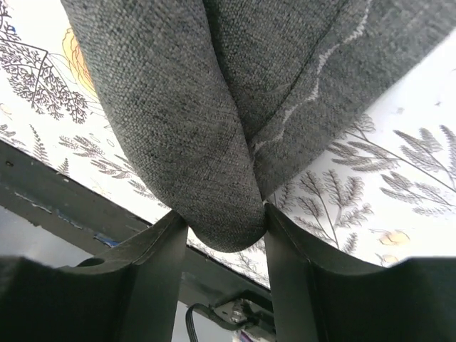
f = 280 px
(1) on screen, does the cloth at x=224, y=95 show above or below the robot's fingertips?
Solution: Above
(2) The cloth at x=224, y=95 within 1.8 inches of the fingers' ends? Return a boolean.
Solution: False
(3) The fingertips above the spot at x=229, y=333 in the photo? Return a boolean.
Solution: True
